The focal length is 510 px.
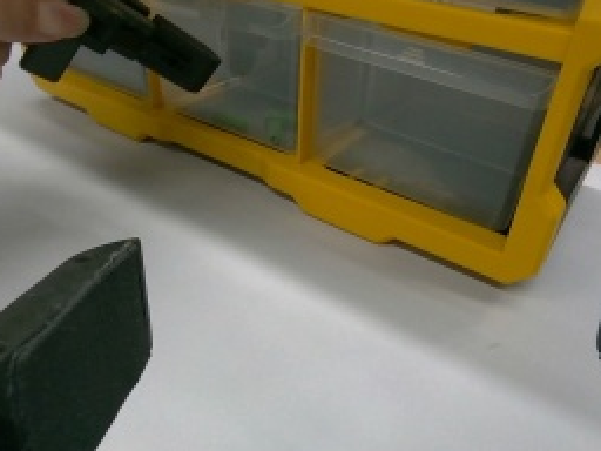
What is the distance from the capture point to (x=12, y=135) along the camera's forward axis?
36.1 centimetres

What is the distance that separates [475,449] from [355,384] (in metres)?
0.048

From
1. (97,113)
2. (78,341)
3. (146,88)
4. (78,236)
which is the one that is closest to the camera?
(78,341)

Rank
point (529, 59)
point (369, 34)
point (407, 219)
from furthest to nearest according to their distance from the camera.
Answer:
point (407, 219) → point (369, 34) → point (529, 59)

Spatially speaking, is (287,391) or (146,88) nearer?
(287,391)

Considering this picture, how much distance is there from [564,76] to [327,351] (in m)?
0.137

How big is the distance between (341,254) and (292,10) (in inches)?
4.72

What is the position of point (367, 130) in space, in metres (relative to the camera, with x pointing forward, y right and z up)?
(0.256, 0.034, 0.048)

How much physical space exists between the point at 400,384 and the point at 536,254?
0.082 m

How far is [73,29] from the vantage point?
214 millimetres

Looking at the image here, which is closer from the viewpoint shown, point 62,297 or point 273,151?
point 62,297

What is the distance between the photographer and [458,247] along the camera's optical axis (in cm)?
23.4

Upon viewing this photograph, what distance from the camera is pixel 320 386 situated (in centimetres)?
19.1

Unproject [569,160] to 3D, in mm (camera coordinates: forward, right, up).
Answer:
(227, 124, 30)

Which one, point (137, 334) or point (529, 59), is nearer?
point (137, 334)

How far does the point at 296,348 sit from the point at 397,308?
51 mm

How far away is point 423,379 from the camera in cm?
19.4

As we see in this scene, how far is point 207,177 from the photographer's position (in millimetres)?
319

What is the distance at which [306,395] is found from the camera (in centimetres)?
18.8

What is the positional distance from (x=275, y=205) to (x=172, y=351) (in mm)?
114

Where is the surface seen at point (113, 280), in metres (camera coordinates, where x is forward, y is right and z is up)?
(0.084, -0.030, -0.009)

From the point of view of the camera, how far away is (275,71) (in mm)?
275

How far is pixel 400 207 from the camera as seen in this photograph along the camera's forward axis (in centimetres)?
25.0
